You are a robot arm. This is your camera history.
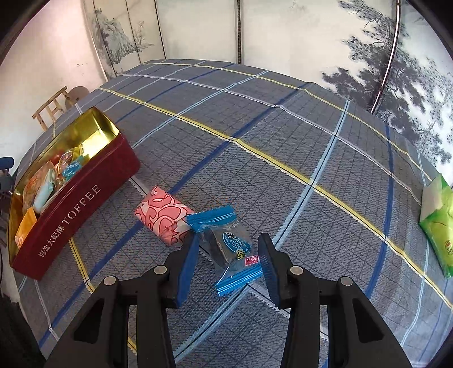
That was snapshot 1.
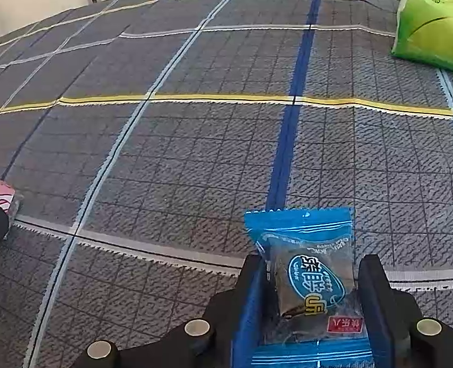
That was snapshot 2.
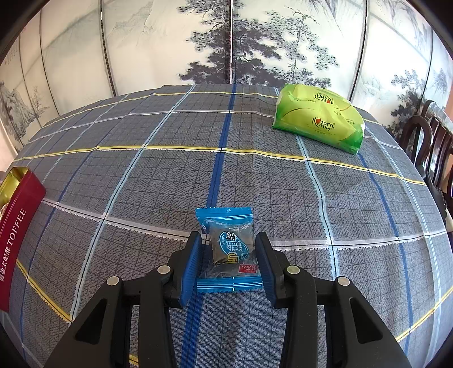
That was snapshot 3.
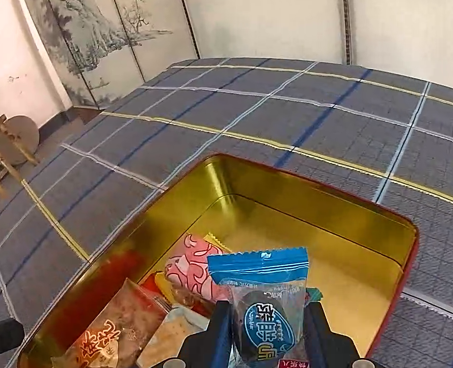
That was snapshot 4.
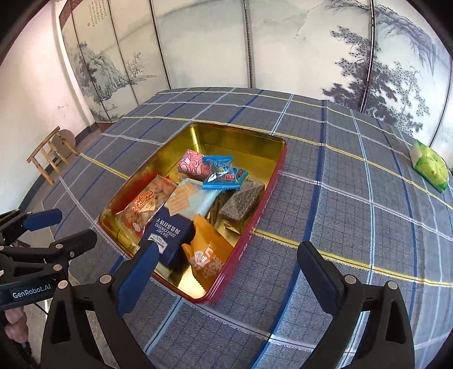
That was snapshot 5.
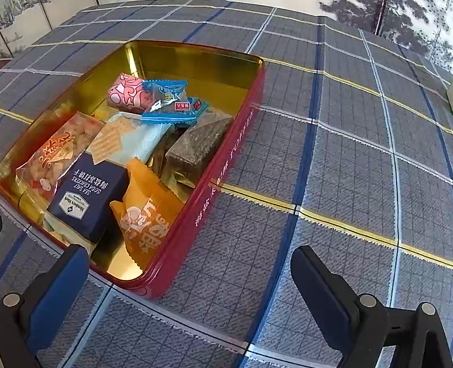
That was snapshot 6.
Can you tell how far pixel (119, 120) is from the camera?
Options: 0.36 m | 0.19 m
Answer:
0.19 m
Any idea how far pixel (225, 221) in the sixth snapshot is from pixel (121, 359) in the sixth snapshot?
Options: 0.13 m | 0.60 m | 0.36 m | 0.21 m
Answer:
0.13 m
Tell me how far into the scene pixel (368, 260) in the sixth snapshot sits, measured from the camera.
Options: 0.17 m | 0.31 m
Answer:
0.17 m
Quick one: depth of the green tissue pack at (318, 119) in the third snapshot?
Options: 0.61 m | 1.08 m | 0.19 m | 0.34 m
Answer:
0.19 m
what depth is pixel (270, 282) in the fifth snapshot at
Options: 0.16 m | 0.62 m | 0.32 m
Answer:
0.16 m
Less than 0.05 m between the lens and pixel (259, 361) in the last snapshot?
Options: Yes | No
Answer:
No
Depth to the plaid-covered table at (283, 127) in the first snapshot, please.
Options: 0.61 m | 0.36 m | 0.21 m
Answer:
0.21 m
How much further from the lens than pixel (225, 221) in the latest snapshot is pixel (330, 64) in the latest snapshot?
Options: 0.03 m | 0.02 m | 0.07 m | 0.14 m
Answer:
0.14 m
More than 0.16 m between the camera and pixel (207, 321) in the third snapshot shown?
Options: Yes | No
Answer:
No
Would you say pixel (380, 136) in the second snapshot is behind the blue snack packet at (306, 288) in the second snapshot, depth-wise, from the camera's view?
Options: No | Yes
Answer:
Yes
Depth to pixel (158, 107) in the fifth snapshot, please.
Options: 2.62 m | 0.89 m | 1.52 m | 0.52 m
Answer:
0.52 m
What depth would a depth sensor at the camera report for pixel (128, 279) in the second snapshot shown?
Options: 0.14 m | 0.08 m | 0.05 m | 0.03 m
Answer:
0.14 m
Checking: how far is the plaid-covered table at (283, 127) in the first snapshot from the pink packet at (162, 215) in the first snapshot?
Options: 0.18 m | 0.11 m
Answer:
0.18 m
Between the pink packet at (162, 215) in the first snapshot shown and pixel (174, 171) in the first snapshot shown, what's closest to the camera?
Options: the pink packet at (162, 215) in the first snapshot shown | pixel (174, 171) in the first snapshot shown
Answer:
the pink packet at (162, 215) in the first snapshot shown
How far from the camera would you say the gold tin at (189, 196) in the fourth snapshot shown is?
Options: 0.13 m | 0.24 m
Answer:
0.24 m
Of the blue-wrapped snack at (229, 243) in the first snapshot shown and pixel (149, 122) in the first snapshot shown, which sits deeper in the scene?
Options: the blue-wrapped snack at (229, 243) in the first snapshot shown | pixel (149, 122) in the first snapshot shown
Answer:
pixel (149, 122) in the first snapshot shown
